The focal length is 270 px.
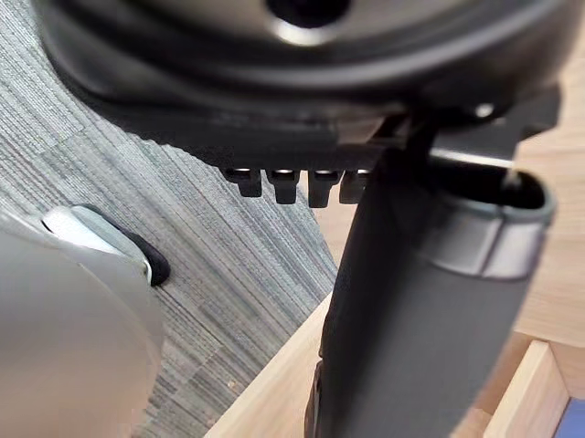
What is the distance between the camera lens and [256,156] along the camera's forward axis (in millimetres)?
72

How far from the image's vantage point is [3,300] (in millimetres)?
101

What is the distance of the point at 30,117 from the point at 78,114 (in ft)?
0.220

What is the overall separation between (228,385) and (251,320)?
0.149 m

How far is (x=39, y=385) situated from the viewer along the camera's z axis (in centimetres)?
10.0

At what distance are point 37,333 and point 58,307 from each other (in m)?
0.015

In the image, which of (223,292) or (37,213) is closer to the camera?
(37,213)

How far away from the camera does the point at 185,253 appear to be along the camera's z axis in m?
0.562

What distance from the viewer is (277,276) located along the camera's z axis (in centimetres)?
66.1

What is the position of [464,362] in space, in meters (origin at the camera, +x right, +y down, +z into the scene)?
(0.027, 0.022, 0.047)

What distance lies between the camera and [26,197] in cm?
44.4

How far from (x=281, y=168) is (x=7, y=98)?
0.612 m

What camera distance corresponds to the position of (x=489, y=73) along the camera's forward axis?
4.0cm

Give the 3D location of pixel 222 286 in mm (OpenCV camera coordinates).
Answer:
(-181, 116, 600)

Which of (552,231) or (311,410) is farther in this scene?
(552,231)

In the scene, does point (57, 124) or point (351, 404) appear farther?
point (57, 124)

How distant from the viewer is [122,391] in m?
0.145

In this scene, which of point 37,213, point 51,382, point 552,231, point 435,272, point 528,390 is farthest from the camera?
point 37,213

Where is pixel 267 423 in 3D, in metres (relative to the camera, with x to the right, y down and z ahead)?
(-0.084, 0.426, 0.610)

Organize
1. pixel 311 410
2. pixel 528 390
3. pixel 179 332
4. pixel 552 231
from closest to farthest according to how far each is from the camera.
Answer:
pixel 311 410 → pixel 552 231 → pixel 528 390 → pixel 179 332

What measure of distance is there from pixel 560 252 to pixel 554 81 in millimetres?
329

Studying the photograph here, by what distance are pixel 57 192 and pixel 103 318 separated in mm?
466

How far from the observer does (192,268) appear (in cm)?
57.0
